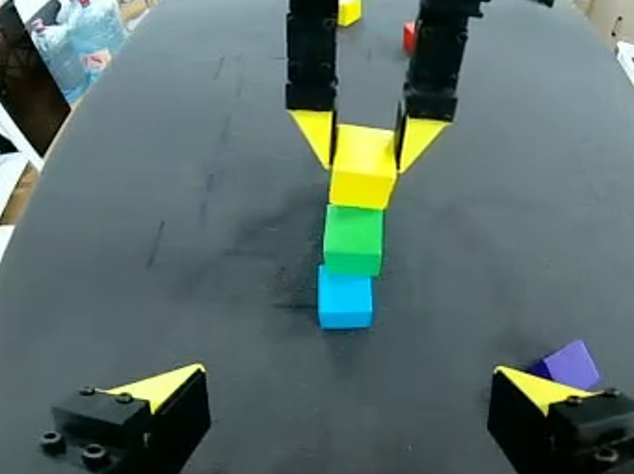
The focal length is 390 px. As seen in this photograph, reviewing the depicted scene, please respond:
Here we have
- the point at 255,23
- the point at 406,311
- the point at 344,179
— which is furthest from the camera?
the point at 255,23

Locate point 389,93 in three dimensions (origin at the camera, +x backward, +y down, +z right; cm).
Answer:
(-34.6, -13.5, 6.7)

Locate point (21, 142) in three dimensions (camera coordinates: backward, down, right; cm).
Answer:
(-125.4, -38.1, -124.2)

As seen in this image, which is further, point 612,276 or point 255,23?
point 255,23

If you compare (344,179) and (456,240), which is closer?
(344,179)

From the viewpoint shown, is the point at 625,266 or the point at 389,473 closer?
the point at 389,473

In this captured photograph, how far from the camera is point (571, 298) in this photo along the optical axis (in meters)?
0.230

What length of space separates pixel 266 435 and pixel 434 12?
232 mm

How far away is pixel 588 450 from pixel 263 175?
0.937ft

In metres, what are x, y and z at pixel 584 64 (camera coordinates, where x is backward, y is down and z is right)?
(-0.362, -0.213, 0.324)

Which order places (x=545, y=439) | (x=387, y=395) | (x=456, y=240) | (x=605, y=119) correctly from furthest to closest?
(x=605, y=119) > (x=456, y=240) > (x=387, y=395) > (x=545, y=439)

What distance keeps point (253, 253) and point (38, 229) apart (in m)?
0.226

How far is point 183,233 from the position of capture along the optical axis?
0.286 m

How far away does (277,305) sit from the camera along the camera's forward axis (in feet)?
0.824

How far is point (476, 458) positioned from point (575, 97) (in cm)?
36.4

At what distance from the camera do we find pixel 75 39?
59.73 inches

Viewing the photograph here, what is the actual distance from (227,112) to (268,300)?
0.194 m

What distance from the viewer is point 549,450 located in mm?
64

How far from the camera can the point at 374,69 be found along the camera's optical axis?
366mm

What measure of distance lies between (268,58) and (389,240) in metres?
0.255

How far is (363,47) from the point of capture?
0.390 meters

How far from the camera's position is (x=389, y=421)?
207 millimetres

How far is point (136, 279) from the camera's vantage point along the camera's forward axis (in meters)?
0.270
